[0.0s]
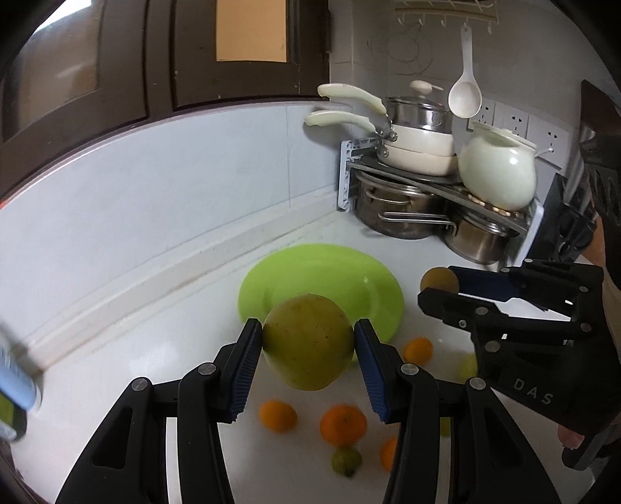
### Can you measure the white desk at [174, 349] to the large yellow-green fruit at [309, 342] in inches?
Roughly 9.6 in.

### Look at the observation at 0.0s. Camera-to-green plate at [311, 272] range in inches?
It's 14.6 in away.

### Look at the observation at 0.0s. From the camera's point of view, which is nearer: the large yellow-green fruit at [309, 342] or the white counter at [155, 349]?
Going with the large yellow-green fruit.

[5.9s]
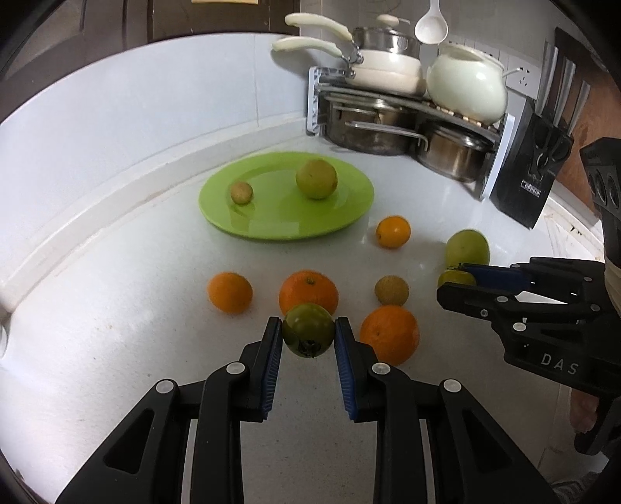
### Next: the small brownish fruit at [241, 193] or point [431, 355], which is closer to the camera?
point [431, 355]

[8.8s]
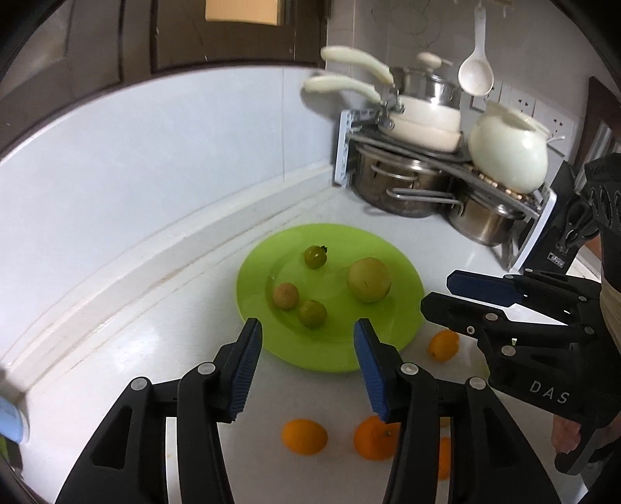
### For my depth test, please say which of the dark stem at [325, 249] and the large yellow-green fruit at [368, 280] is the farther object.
The dark stem is further.

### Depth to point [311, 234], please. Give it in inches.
I'd estimate 13.4 in.

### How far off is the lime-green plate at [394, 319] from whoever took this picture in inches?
It's 9.6 in away.

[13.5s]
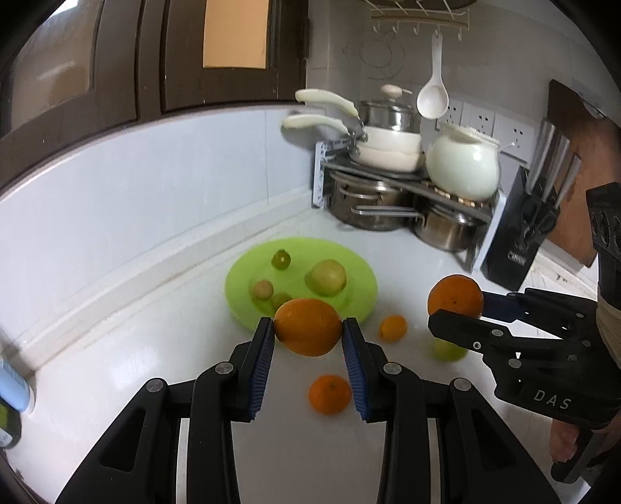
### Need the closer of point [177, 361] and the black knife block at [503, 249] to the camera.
Point [177, 361], it seems.

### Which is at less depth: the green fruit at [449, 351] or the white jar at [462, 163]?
The green fruit is closer to the camera.

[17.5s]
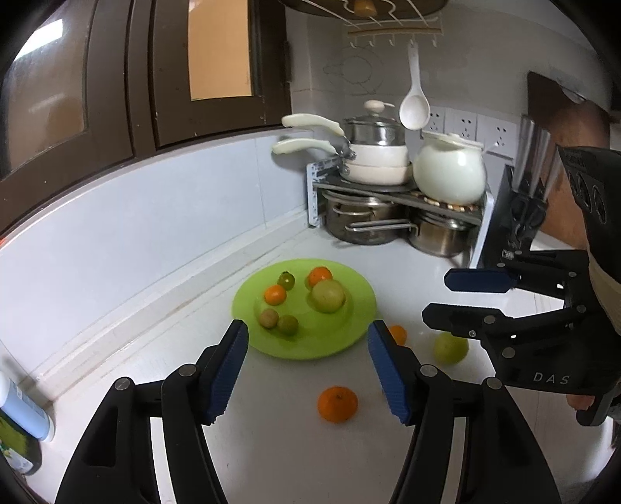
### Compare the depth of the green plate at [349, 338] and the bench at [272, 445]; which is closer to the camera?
It's the bench.

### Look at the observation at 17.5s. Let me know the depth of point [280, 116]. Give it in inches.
Roughly 20.2 in.

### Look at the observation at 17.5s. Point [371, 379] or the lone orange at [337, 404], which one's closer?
It looks like the lone orange at [337, 404] is nearer.

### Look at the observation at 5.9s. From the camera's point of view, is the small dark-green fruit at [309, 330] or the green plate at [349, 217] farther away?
The green plate is the more distant one.

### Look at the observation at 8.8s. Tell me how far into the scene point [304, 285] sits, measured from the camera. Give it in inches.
That's 11.3 in.

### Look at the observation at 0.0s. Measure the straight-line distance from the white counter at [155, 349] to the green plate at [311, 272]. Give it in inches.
About 10.1 in.

